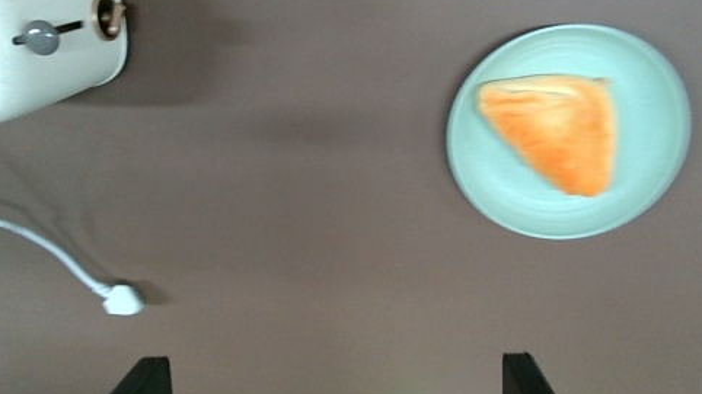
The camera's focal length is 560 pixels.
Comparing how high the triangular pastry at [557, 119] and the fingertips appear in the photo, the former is higher.
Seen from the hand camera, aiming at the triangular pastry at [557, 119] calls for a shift up.
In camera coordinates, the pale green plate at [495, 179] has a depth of 526 millimeters.
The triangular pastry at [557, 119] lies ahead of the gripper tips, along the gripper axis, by 320 millimeters.
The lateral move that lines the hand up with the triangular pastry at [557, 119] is 157 millimeters right.
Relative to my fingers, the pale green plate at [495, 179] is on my right.
